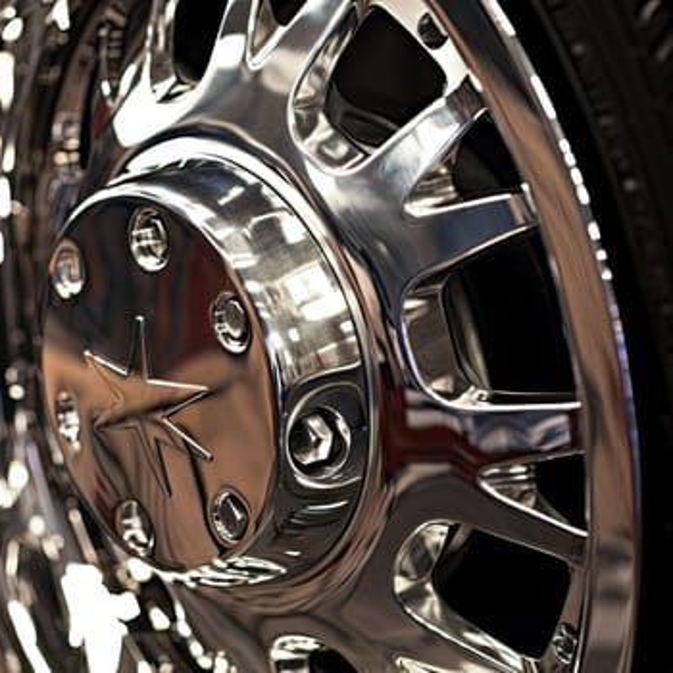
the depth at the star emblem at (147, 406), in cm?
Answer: 112.0 centimeters.
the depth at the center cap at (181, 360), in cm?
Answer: 109.9 centimeters.
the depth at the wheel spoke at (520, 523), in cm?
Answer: 101.3 centimeters.
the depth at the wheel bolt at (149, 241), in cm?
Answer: 110.9 centimeters.
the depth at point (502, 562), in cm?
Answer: 108.5 centimeters.
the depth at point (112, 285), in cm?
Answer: 113.5 centimeters.
